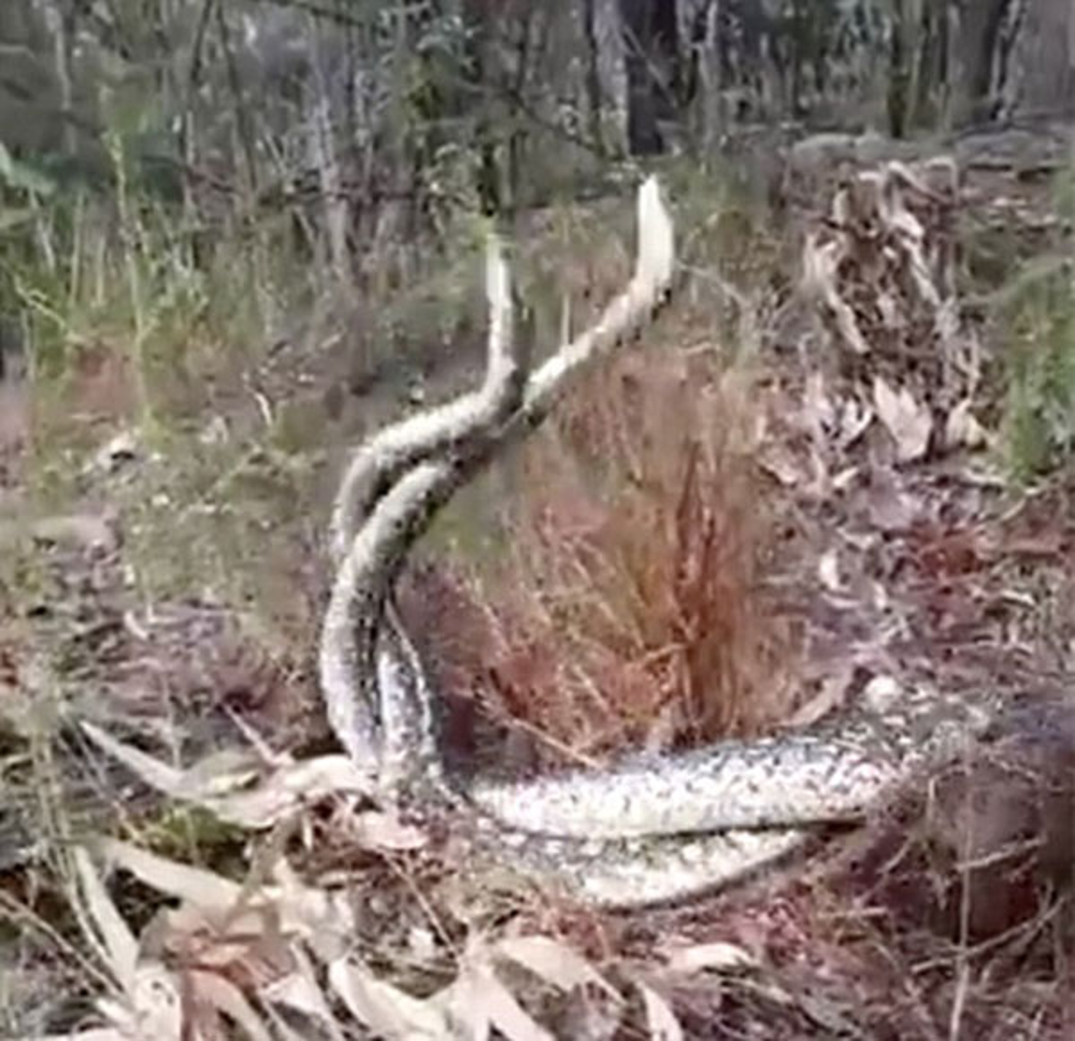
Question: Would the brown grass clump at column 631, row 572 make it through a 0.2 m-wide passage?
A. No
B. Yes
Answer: A

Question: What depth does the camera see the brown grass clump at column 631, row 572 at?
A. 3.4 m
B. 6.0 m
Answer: A

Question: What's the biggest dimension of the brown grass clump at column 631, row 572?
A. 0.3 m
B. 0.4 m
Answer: B

